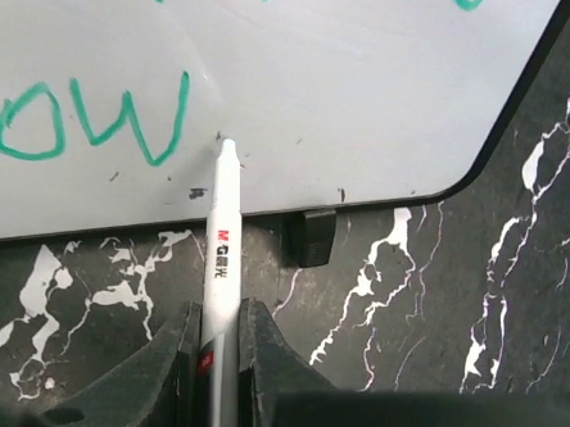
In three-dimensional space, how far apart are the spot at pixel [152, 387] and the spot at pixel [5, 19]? 10.5 centimetres.
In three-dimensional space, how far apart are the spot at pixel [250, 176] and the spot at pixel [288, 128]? 2.4 centimetres.
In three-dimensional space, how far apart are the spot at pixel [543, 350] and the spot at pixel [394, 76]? 17.2 centimetres.
